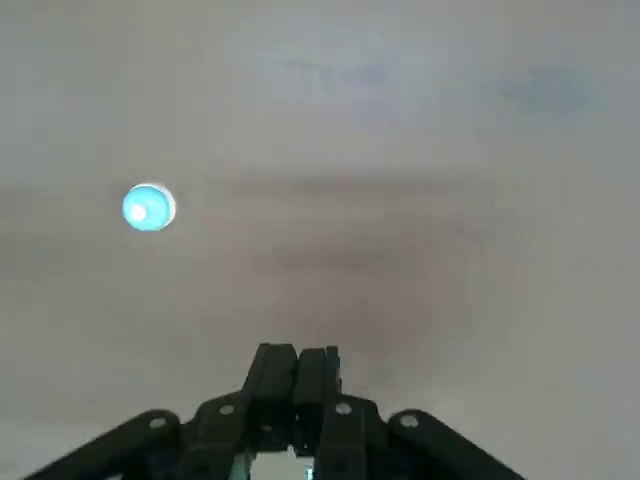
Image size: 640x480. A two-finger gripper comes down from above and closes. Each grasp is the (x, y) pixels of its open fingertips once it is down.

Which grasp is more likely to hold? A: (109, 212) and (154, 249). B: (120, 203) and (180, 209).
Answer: B

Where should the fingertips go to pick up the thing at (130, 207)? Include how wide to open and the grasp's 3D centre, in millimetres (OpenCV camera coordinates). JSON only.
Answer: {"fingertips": [[133, 178], [167, 233]], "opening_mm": 83, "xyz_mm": [-228, -50, 510]}

